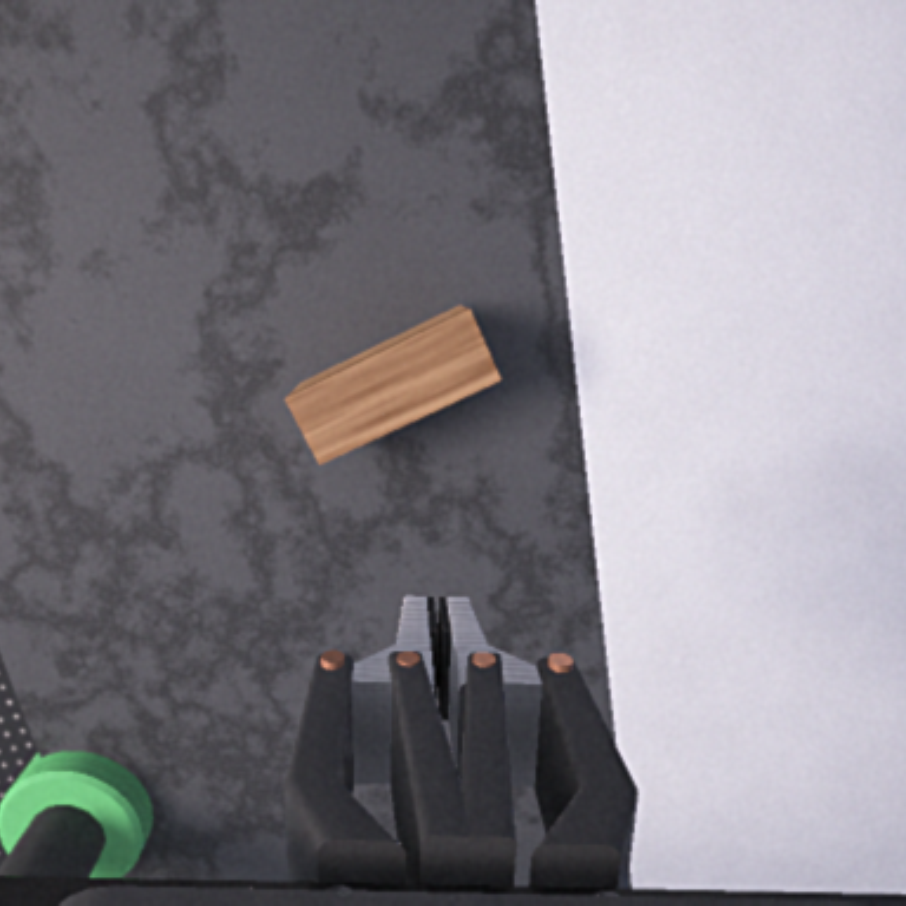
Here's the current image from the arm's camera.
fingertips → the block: 15 centimetres
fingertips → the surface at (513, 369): 20 centimetres
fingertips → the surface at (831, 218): 30 centimetres
